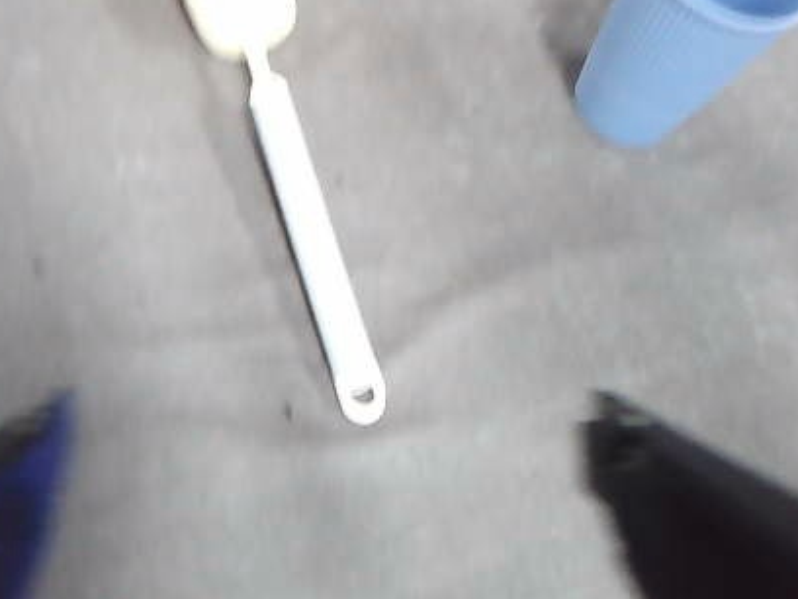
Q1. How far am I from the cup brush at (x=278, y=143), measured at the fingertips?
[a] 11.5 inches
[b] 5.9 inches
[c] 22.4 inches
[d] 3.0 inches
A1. a

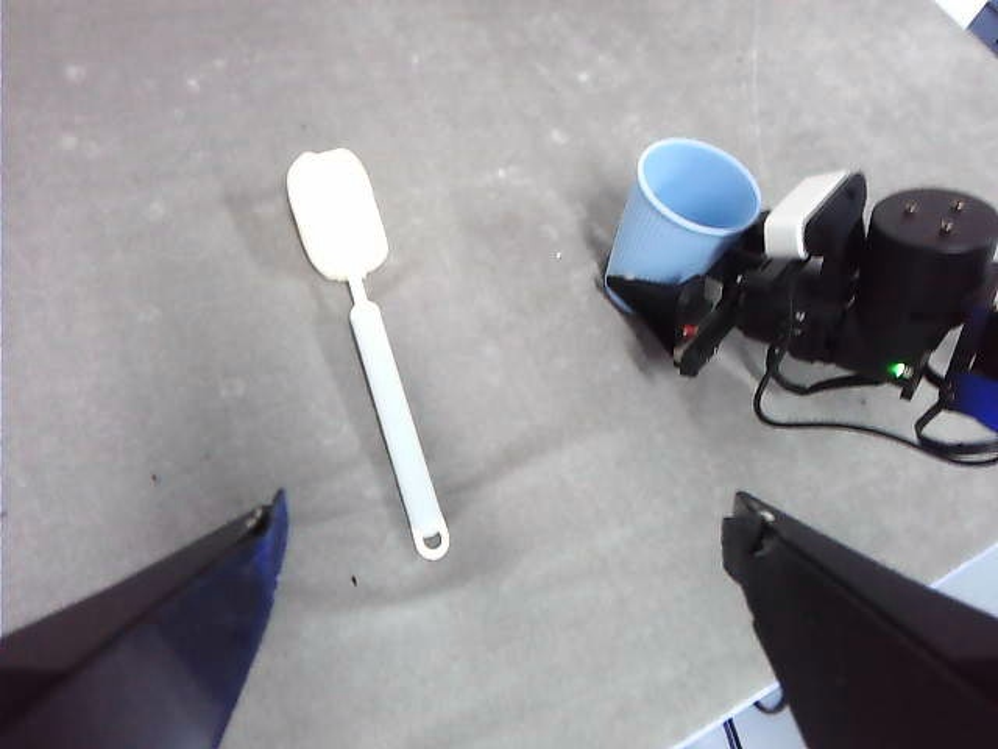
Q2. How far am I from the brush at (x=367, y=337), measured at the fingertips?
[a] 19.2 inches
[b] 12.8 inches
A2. b

